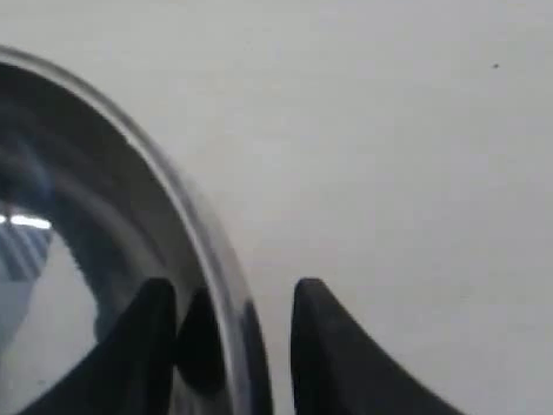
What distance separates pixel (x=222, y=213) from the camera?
about 15.0 centimeters
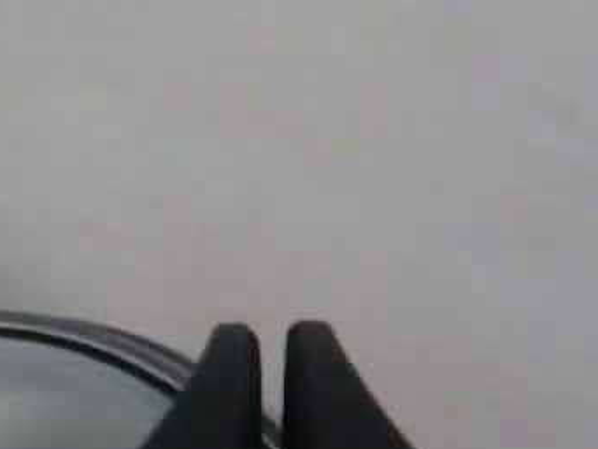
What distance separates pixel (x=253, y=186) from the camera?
about 21.7 centimeters
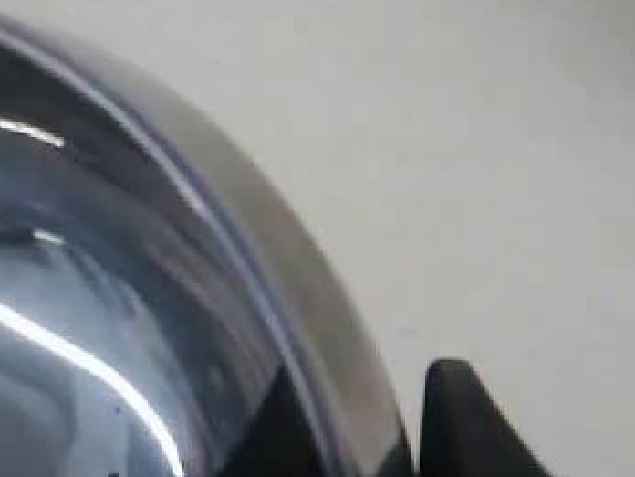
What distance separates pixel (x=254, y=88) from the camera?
about 30.5 centimeters
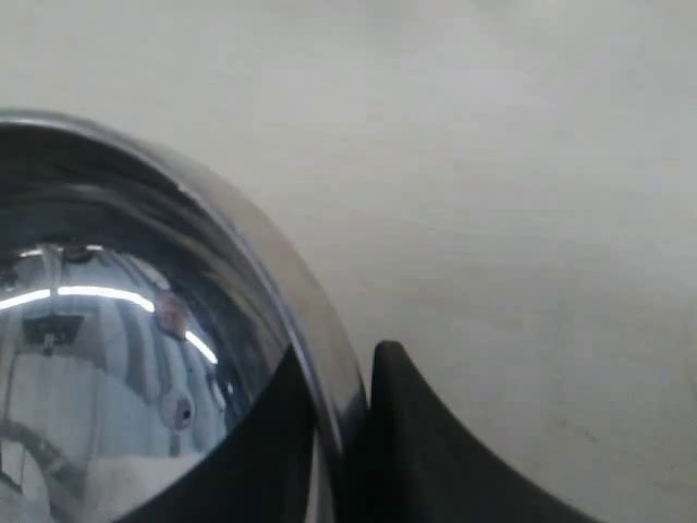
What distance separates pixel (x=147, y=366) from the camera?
about 16.1 centimeters
